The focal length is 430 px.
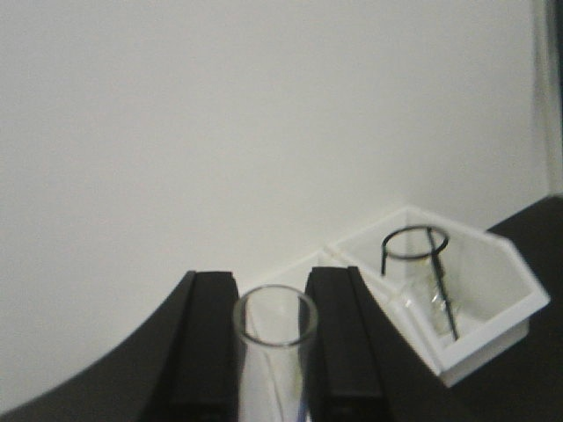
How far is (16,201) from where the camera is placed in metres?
0.49

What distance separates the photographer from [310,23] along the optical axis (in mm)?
584

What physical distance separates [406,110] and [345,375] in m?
0.64

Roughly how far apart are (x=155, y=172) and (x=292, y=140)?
193mm

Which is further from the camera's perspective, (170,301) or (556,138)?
(556,138)

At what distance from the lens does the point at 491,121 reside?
2.442 feet

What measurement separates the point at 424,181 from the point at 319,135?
0.700 feet

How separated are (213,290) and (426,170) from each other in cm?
66.0

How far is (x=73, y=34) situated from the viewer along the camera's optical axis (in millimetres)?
482

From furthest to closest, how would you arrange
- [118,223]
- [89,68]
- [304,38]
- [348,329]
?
1. [304,38]
2. [118,223]
3. [89,68]
4. [348,329]

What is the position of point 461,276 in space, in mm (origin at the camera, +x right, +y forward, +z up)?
(259, 590, -115)

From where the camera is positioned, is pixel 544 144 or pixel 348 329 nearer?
pixel 348 329

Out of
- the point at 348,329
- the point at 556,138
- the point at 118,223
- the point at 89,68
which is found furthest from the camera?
the point at 556,138

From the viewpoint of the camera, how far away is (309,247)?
652 mm

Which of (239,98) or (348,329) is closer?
(348,329)

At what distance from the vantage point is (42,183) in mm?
499

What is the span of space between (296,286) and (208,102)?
0.982 feet

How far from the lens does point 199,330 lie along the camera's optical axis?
94 mm

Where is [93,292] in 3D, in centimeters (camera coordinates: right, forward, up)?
(-22.0, 54.5, -12.6)

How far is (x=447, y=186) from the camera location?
73.5 centimetres

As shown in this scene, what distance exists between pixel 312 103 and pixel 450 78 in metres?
0.25

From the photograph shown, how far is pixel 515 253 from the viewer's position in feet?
1.69

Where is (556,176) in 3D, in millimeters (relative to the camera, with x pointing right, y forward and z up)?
(527, 802, 29)
